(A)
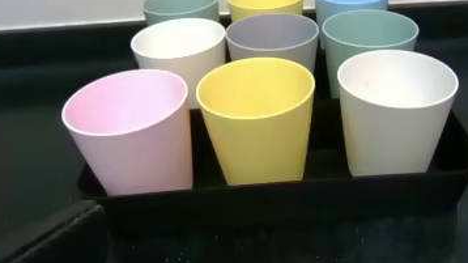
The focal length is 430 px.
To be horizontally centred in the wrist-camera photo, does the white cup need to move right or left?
left
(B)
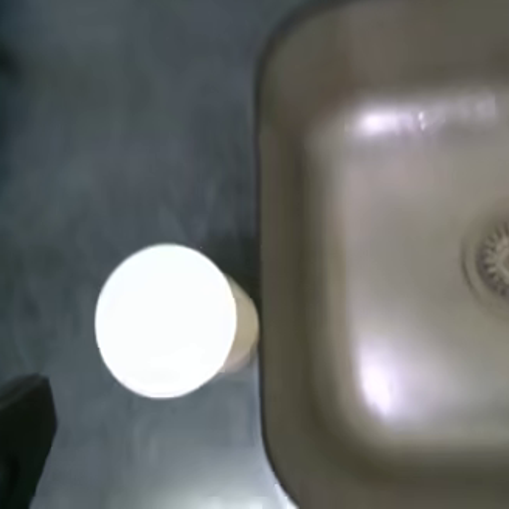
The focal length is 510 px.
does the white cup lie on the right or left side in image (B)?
left
